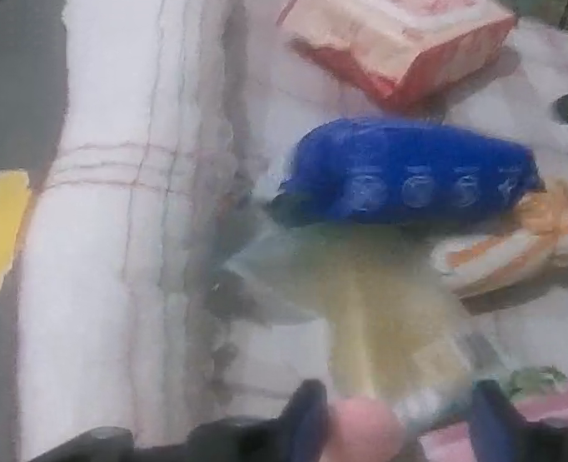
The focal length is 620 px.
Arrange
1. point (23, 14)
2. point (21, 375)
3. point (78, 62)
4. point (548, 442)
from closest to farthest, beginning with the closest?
1. point (548, 442)
2. point (21, 375)
3. point (78, 62)
4. point (23, 14)

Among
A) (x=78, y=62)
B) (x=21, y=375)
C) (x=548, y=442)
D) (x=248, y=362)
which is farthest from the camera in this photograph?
(x=78, y=62)

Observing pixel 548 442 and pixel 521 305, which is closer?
pixel 548 442

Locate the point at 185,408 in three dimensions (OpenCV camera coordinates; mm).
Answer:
(-35, 60, 207)

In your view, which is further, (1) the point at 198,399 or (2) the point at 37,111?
(2) the point at 37,111

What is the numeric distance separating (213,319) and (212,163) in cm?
7.4

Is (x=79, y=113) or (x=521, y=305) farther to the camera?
(x=521, y=305)

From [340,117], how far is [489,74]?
6.61 inches

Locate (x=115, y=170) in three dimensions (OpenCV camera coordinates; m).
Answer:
(-0.070, -0.025, 0.249)

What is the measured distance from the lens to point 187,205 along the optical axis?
0.255m

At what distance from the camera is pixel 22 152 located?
262 millimetres

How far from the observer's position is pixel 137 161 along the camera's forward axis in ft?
0.834

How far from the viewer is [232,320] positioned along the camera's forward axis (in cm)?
27.5

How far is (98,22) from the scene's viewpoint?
0.340m

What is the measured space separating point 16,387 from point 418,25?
1.151 ft

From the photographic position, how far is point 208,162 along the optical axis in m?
0.279

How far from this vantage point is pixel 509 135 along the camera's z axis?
0.435 meters

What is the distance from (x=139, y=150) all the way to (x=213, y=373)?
0.099m

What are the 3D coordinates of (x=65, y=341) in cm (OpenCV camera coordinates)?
(-7.4, 3.6, 19.6)

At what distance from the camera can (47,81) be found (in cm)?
30.3

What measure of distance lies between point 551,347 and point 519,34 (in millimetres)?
375

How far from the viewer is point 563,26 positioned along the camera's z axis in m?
1.647

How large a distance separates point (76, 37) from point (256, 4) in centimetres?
18.9
